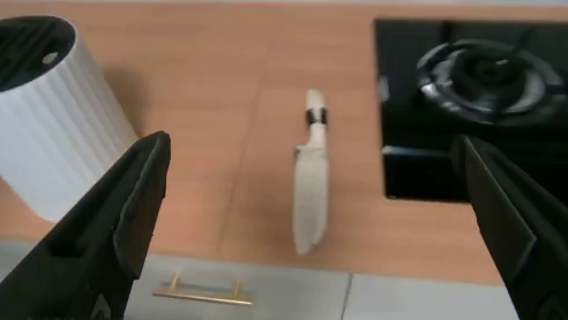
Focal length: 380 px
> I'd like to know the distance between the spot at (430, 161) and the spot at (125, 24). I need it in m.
0.607
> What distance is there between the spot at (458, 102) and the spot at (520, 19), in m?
0.321
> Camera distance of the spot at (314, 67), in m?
0.614
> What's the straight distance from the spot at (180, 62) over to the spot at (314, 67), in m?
0.229
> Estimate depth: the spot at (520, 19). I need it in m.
0.712
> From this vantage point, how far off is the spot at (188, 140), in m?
0.534
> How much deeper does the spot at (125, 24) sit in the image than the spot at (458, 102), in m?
0.171
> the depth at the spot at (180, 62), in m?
0.639
